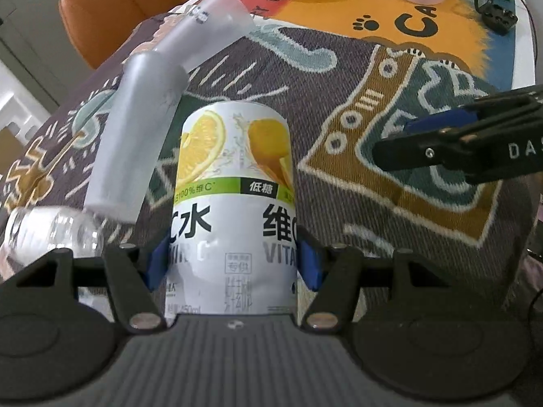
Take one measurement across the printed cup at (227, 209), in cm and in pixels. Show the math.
Physical size ≈ 5.3 cm
Opposite edges: (173, 209), (295, 209)
Size in the image = 295 - 173 = 122 px
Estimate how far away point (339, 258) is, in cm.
9.1
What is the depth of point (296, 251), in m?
0.123
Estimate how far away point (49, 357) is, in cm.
4.1
